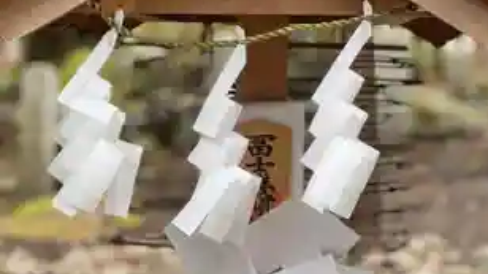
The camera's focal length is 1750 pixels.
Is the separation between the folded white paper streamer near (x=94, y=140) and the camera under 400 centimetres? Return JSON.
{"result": true}
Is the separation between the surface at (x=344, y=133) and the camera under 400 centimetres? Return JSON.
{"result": true}
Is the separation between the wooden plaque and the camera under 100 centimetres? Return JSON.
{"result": false}
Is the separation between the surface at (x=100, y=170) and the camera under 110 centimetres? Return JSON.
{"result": false}
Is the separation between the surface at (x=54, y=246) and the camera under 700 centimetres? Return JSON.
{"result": true}
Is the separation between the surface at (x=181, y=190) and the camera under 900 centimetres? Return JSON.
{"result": true}
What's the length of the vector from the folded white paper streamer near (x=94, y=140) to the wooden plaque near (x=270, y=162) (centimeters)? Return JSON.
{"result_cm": 30}
